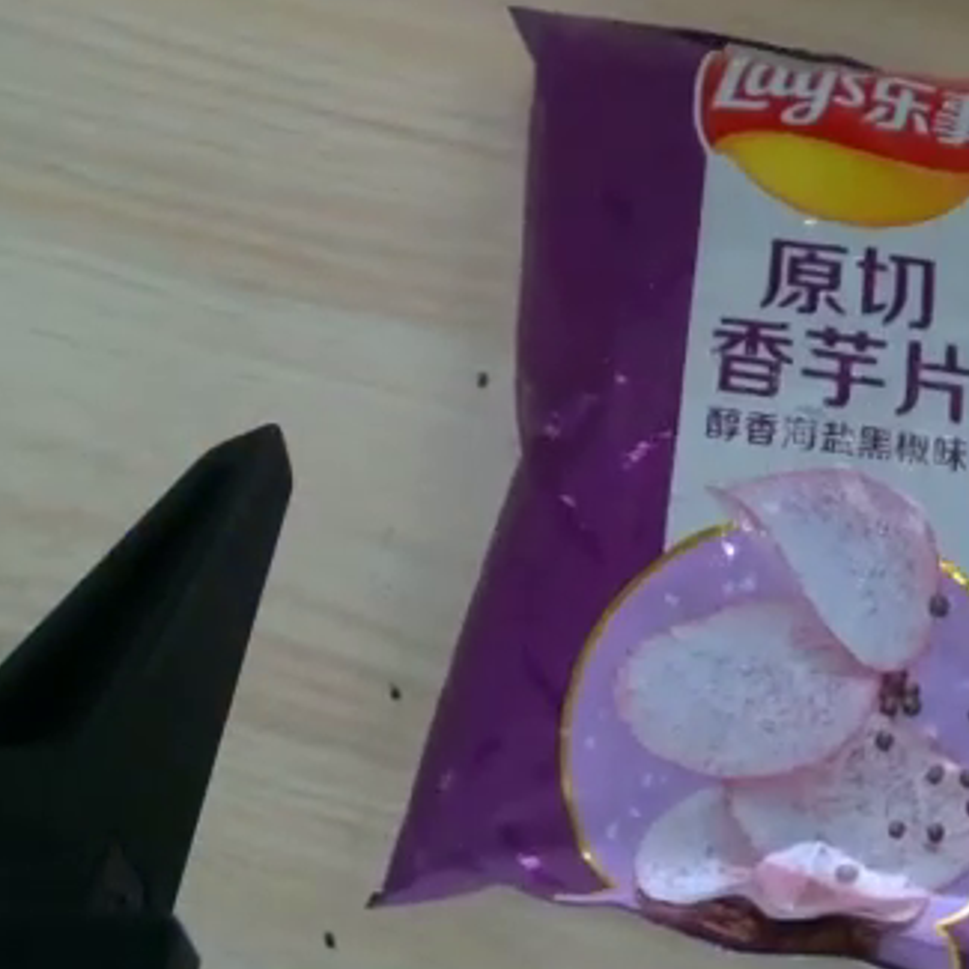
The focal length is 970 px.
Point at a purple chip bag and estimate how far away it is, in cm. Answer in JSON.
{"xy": [809, 556], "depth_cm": 19.9}
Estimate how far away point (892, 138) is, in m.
0.223
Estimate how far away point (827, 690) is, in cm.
19.5
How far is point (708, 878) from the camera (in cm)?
19.5
